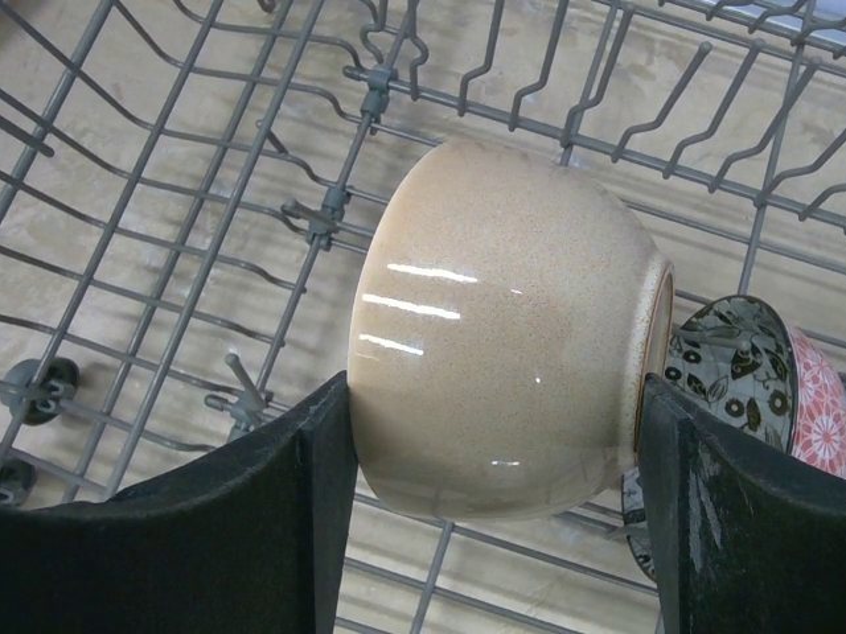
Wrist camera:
Based on the photo, is the beige bowl at <502, 330> narrow enough to grip with fingers that open to 9.1 cm?
a: Yes
b: No
a
Which direction, right or left, would a robot push the patterned bowl at <756, 370> to get it to the beige bowl at <502, 330>?
a: left
b: right
a
Moving the beige bowl at <502, 330> so it sits at the patterned bowl at <756, 370>: farther from the camera, or closer to the camera?
a: closer
b: farther
b
